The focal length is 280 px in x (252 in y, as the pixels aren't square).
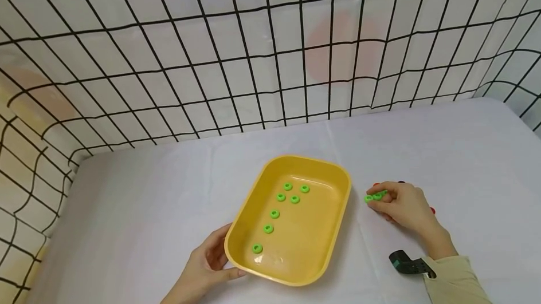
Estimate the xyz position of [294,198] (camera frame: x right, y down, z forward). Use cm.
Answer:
(4.6, 10.0, 51.7)

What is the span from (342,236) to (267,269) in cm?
14.2

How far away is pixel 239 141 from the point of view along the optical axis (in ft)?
2.133

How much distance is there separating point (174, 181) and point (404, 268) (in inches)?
18.75

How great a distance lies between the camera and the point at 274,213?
1.645 feet

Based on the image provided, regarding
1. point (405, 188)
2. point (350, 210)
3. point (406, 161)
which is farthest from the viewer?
point (406, 161)

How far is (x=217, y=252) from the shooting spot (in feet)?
1.472

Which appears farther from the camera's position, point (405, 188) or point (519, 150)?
point (519, 150)

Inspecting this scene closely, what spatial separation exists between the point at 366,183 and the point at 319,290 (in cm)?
23.4

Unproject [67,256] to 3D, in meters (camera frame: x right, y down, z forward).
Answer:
(-0.379, 0.219, 0.519)

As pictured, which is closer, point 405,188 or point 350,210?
point 405,188

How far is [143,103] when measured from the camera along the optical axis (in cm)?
57.9

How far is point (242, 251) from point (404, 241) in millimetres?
272

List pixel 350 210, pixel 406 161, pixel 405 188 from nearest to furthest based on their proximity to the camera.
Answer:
pixel 405 188 → pixel 350 210 → pixel 406 161

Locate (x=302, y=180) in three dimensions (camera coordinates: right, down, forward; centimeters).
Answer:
(6.3, 6.4, 54.4)

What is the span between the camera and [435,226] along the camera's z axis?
0.394 metres

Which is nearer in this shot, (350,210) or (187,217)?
(350,210)

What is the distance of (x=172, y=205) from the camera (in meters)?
0.568

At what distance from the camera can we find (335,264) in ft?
1.426

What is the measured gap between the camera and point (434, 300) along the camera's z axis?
13.95 inches

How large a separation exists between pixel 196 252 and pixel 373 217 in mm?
305

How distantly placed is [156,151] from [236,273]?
1.299 ft

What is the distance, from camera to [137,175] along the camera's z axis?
2.036 feet
